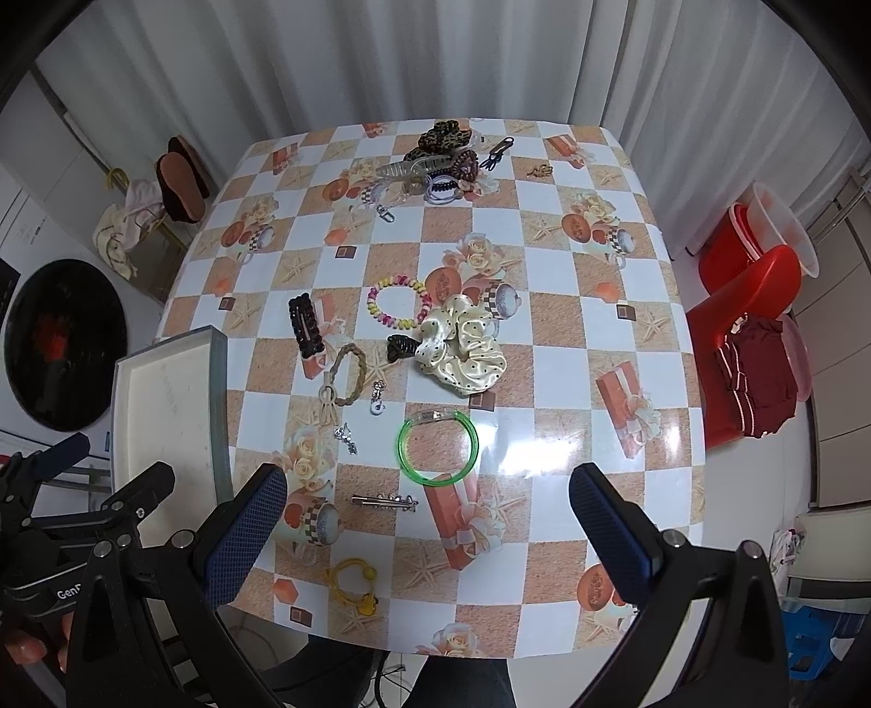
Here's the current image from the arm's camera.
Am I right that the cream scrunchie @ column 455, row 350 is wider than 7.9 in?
nope
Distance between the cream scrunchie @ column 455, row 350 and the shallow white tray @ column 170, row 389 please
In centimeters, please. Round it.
Close to 37 cm.
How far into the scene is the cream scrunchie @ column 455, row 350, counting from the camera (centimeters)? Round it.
The cream scrunchie @ column 455, row 350 sits about 33 cm away.
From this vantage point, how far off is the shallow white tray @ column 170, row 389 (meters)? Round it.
About 0.35 m from the camera.
